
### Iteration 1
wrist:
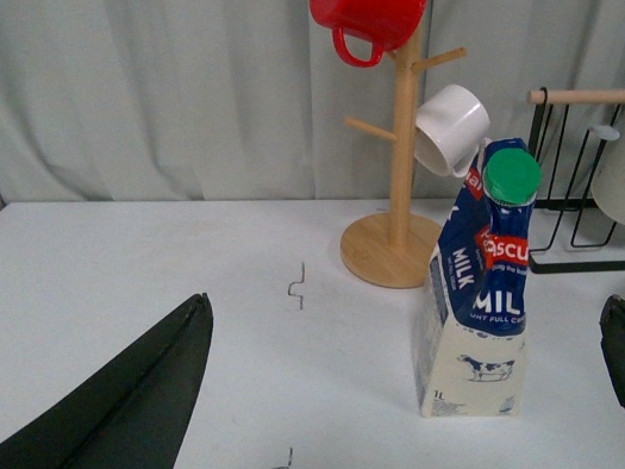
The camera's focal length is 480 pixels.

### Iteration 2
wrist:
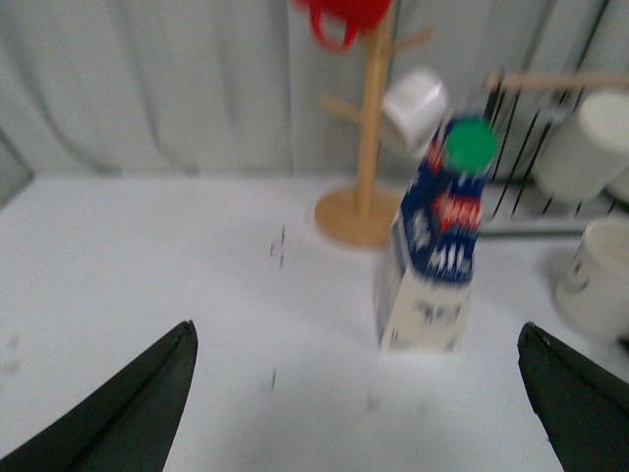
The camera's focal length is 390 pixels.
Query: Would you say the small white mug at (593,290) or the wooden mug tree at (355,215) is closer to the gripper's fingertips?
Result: The small white mug.
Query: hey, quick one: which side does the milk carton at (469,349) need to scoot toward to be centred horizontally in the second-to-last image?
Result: Left.
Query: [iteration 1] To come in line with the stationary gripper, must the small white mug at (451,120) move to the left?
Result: Yes.
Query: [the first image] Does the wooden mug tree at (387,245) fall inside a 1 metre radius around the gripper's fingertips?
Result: Yes.
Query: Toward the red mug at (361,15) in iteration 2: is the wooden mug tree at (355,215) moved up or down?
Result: Up.
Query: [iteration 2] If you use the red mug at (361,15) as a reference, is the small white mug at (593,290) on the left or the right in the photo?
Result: Right.
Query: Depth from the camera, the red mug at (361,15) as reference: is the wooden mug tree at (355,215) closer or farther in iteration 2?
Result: Farther.
